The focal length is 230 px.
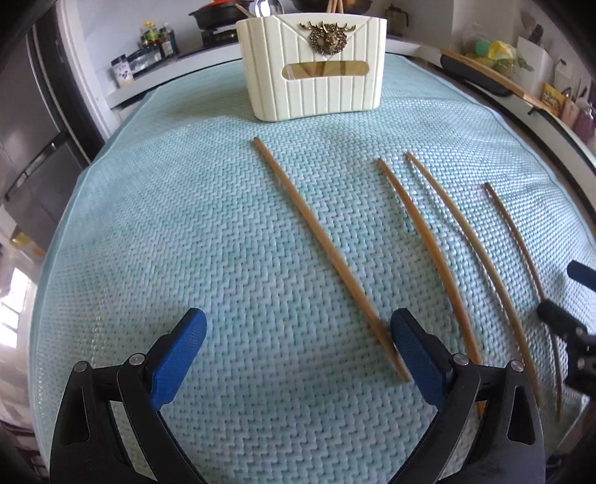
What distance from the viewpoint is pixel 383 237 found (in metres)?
0.14

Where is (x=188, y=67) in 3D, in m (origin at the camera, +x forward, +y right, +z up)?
(0.446, -0.303, 0.506)

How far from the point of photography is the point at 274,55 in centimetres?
16.4

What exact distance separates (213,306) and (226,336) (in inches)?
0.78

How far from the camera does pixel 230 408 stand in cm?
9.2

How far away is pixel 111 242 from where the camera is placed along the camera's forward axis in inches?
6.23

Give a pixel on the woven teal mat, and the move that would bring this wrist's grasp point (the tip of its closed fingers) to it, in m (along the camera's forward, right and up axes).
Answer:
(186, 223), offset (0.029, -0.083, 0.053)

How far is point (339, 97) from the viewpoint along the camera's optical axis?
218 millimetres

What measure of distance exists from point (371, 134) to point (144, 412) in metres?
0.26

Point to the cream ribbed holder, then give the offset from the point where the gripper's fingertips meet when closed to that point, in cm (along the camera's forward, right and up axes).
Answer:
(313, 70), offset (5.6, 1.8, 21.6)

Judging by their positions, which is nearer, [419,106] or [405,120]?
[405,120]

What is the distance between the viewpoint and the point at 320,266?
13.2 cm

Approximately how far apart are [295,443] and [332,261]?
0.10m

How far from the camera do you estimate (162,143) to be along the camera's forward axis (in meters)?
0.23

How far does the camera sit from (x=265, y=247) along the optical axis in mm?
142

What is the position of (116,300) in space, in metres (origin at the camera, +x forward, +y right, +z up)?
(0.128, -0.131, -0.039)

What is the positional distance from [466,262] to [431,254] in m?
0.03

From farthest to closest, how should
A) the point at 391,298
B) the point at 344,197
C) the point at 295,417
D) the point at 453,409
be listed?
the point at 344,197 > the point at 391,298 > the point at 295,417 > the point at 453,409

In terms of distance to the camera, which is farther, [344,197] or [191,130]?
[191,130]
